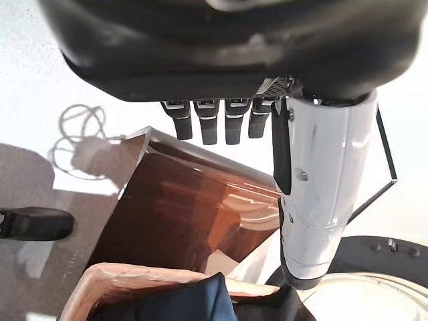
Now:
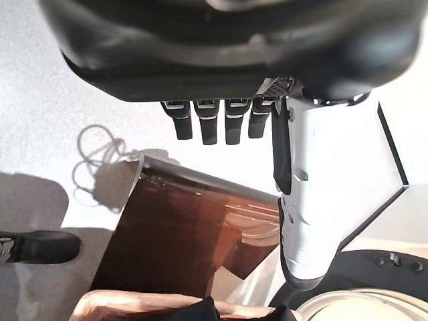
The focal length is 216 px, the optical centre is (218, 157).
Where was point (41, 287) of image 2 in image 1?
[32, 265]
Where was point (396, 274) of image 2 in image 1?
[393, 259]
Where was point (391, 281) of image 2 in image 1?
[388, 265]
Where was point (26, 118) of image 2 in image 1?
[16, 88]
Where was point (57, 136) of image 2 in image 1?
[50, 110]
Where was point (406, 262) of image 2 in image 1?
[403, 248]
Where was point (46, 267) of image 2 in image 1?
[38, 245]
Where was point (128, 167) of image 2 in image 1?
[124, 146]
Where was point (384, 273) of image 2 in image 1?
[382, 258]
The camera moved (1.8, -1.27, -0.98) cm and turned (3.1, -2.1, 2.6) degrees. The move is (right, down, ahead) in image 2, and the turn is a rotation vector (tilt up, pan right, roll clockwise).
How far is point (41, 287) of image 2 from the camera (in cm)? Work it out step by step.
Match in image 1: (32, 265)
Lens distortion: small
Corrected for the turn = (32, 265) rotated by (-3.1, 2.1, -2.6) degrees = (45, 285)
Disparity in x = 45 − 41 = 4 px, too small to triangulate
Estimated depth ≈ 42.1 cm
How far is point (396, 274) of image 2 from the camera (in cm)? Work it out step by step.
Match in image 1: (393, 259)
Lens distortion: small
Corrected for the turn = (393, 259) rotated by (-3.1, 2.1, -2.6) degrees = (417, 268)
Disparity in x = 417 − 396 = 21 px
Pixels from centre = 417 − 218 = 199 px
Depth = (focal length × move right − pixels from centre × move ahead) ÷ disparity = (216 × 1.8 − 199 × (-0.98)) ÷ 21 = (388.8 − (-195.02)) ÷ 21 = 583.82 ÷ 21 = 27.8 cm
